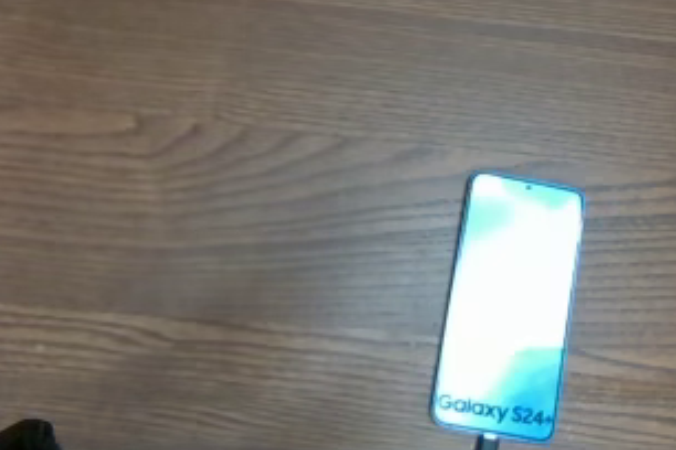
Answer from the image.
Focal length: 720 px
The estimated length of the phone located at column 500, row 382 is 6.1 in.
The phone located at column 500, row 382 is approximately 3.0 in in width.
